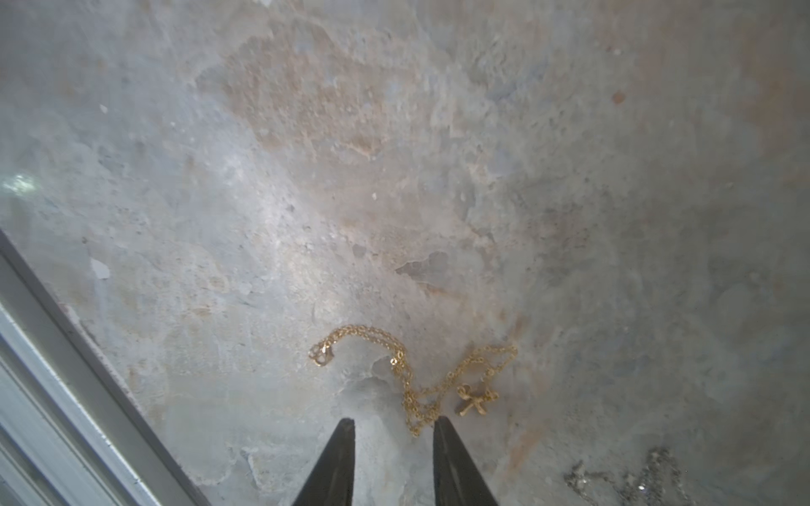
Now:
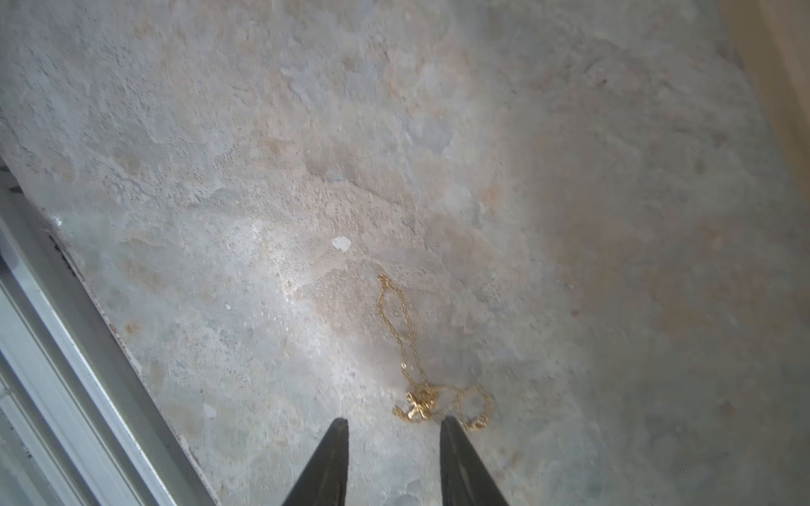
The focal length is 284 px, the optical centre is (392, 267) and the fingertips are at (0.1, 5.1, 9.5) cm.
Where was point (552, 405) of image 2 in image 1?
[576, 248]
